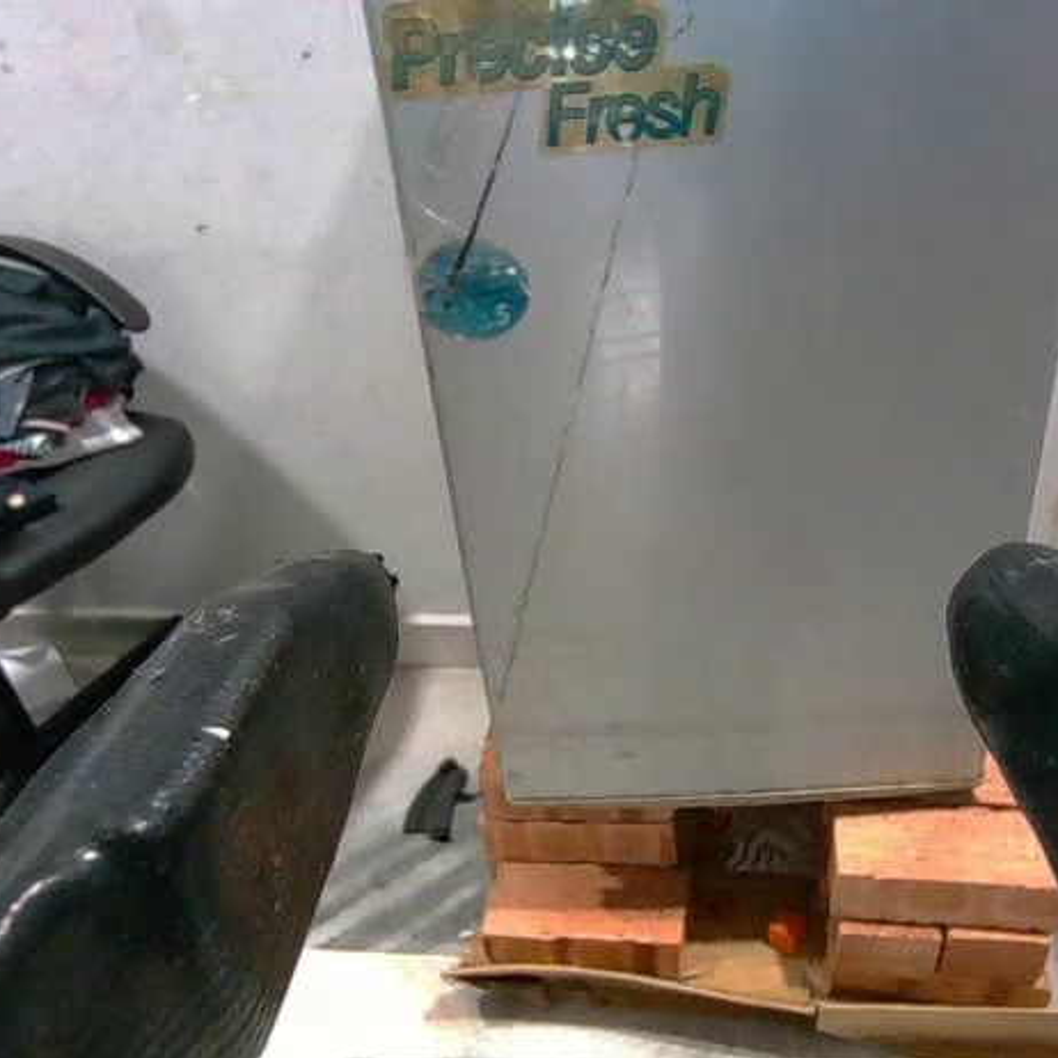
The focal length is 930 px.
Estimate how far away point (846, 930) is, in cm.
84.8
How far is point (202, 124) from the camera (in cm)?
106.1
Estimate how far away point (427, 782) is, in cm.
120.5
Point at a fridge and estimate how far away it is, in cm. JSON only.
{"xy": [818, 319], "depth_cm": 63.1}
